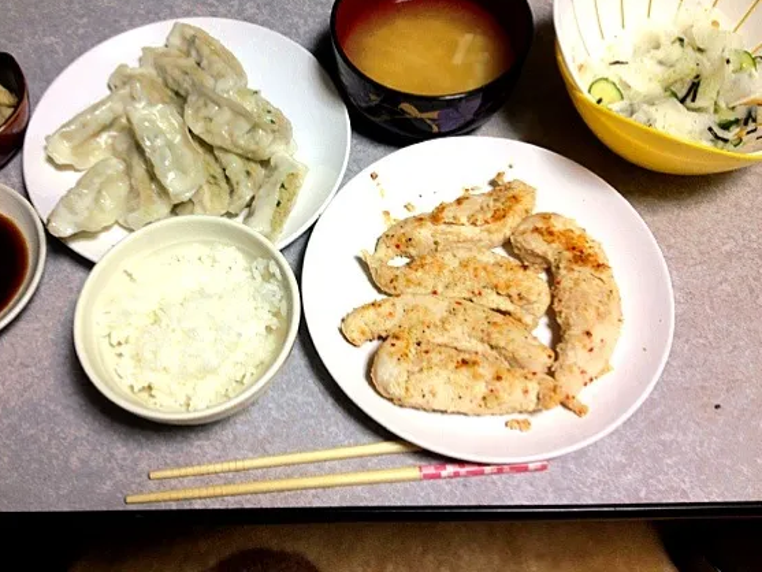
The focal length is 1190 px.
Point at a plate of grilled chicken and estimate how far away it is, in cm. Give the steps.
Location: (489, 299)
Opposite edges: (308, 247), (669, 351)
Span in pixels = √((669 − 308)² + (351 − 247)²) = 376 px
True span ≈ 20.6 cm
Depth = focal length × true span ÷ span in pixels = 1190 × 20.6 ÷ 376 = 65.2 cm
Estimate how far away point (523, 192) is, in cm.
68.1
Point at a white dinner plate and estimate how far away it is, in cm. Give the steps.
Location: (448, 184)
Opposite edges: (316, 227), (666, 356)
Span in pixels = √((666 − 316)² + (356 − 227)²) = 373 px
True span ≈ 20.9 cm
Depth = focal length × true span ÷ span in pixels = 1190 × 20.9 ÷ 373 = 66.7 cm
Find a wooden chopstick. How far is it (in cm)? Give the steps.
Location: (338, 479)
Opposite edges: (125, 500), (547, 463)
Span in pixels = √((547 − 125)² + (500 − 463)²) = 424 px
True span ≈ 22.0 cm
Depth = focal length × true span ÷ span in pixels = 1190 × 22.0 ÷ 424 = 61.7 cm
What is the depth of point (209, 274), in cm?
66.4
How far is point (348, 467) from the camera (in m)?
0.628
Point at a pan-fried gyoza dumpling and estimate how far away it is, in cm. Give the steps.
Location: (238, 123)
Opposite edges: (185, 106), (293, 143)
Span in pixels = √((293 − 185)² + (143 − 106)²) = 114 px
True span ≈ 6.9 cm
Depth = focal length × true span ÷ span in pixels = 1190 × 6.9 ÷ 114 = 72.0 cm
